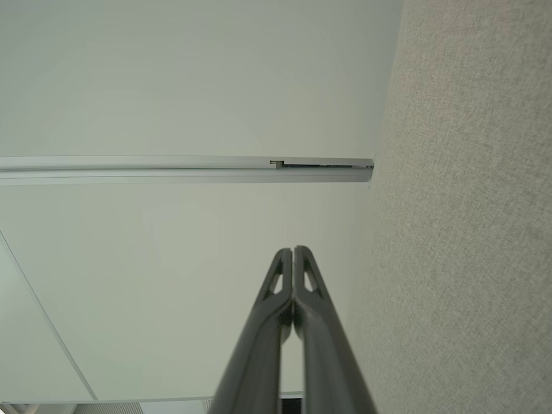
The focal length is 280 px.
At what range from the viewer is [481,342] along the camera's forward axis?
6.65 inches

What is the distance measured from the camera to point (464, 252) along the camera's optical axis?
7.62 inches

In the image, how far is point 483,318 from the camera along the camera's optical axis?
17.0 cm

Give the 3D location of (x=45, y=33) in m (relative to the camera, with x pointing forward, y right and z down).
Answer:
(0.552, -0.430, -0.325)

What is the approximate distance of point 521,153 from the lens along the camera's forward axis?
154 millimetres

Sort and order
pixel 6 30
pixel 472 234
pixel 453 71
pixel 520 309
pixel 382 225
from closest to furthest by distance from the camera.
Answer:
pixel 520 309, pixel 472 234, pixel 453 71, pixel 382 225, pixel 6 30

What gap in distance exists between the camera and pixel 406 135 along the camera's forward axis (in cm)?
30.9

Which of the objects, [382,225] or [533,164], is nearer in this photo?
[533,164]

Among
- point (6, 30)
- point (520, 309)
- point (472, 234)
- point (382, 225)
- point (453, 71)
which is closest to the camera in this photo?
point (520, 309)

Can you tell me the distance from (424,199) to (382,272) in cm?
12.5

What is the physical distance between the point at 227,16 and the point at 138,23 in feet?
0.543

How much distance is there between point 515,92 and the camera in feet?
0.534

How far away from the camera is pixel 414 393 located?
0.242m

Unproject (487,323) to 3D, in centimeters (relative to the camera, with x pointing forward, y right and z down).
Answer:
(16.6, 13.4, 7.4)

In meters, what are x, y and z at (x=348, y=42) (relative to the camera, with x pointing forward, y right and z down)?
(0.573, 0.142, -0.322)

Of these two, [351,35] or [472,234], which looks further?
[351,35]

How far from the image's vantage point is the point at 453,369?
0.632ft

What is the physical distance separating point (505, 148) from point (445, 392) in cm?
18.1

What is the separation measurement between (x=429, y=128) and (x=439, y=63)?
55 millimetres

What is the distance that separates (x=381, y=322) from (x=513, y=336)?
0.662ft

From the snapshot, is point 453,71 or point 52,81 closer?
point 453,71

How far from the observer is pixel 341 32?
56.6 centimetres
